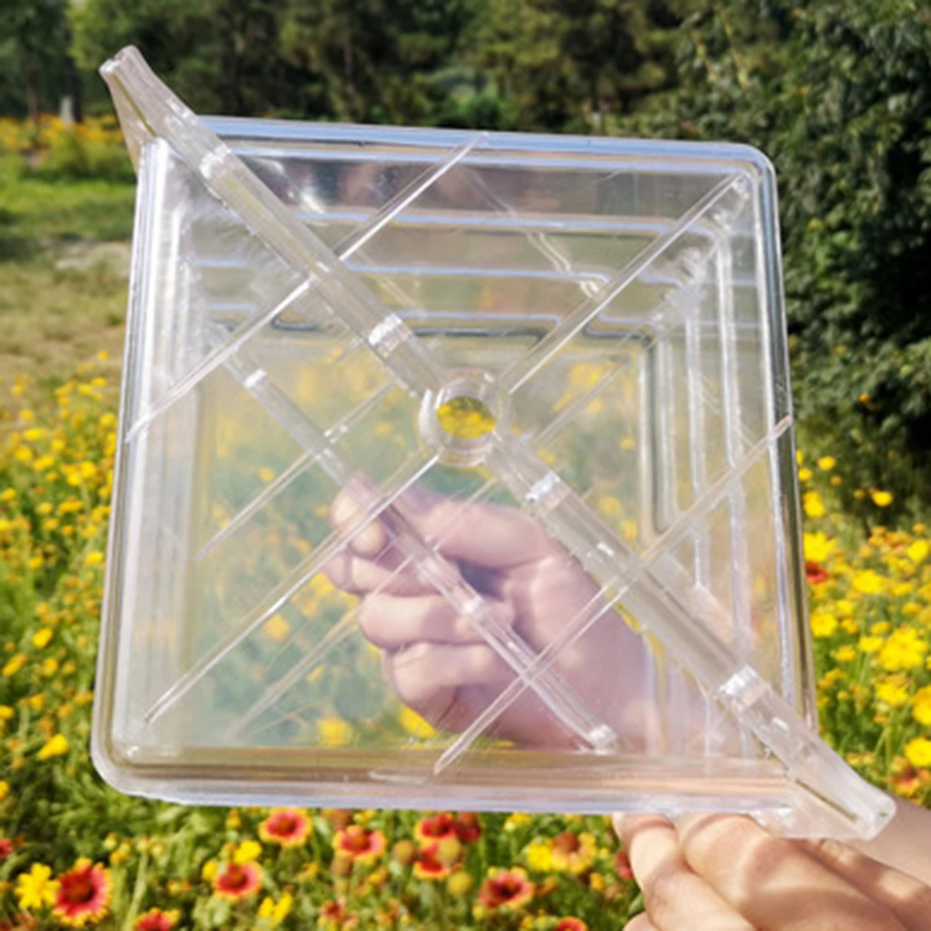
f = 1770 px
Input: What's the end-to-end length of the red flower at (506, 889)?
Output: Roughly 0.05 metres
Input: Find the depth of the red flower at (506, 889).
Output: Roughly 1.44 metres
